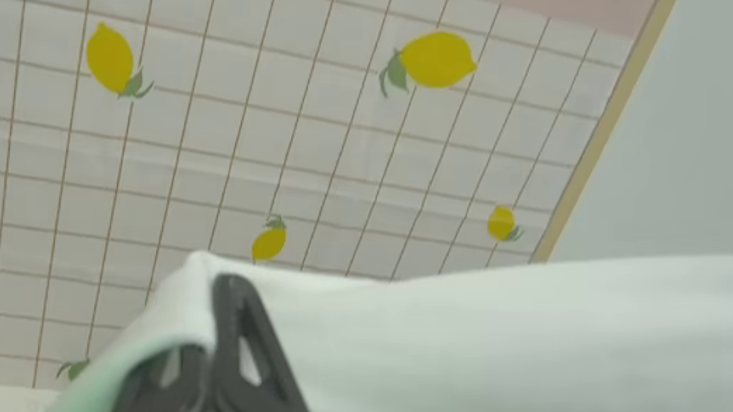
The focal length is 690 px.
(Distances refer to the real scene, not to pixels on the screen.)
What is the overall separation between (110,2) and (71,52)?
52mm

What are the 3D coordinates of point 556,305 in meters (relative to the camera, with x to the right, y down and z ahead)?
(0.037, 0.020, 0.151)

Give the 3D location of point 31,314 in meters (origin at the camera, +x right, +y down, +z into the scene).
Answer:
(-0.320, 0.104, 0.615)

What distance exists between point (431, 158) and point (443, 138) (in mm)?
21

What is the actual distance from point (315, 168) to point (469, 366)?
522mm

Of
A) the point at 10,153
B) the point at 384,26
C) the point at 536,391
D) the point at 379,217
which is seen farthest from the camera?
the point at 379,217

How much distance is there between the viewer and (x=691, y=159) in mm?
1023

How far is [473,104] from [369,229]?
14.8 centimetres

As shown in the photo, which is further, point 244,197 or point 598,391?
point 244,197

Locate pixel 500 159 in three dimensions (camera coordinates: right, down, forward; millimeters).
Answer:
(124, -44, 717)

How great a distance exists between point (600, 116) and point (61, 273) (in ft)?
1.761

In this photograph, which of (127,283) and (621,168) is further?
(621,168)

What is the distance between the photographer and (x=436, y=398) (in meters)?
0.135

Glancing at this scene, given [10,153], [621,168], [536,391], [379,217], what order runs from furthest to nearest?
[621,168], [379,217], [10,153], [536,391]

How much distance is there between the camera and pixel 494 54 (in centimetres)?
66.6

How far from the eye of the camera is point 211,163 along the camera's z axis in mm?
614

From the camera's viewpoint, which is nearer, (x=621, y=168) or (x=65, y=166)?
(x=65, y=166)

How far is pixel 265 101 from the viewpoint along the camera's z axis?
606mm

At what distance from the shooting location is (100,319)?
25.31 inches

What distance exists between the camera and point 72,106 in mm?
547

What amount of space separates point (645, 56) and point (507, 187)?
0.168 metres

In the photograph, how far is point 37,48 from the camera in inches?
20.37

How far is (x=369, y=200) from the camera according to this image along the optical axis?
2.253 ft
